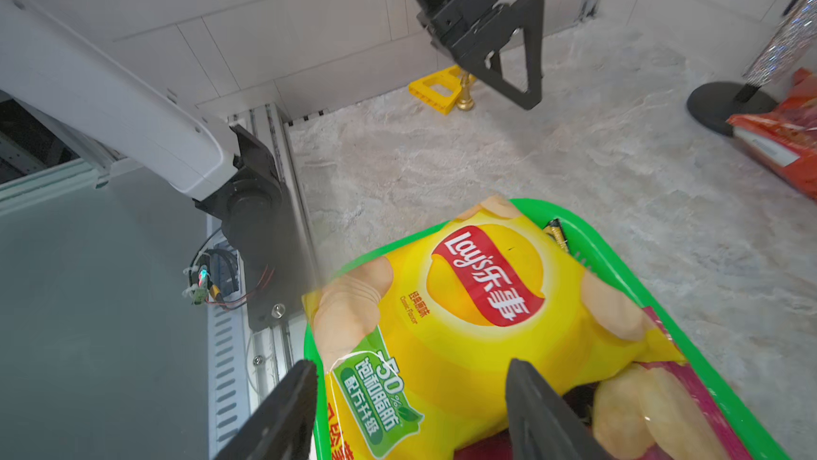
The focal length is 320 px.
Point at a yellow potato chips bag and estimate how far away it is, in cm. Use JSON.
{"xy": [423, 324], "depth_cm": 20.7}
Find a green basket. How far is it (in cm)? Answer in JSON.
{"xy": [597, 256], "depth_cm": 27.7}
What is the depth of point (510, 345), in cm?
18.7
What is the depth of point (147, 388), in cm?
34.1
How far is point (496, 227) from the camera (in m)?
0.232
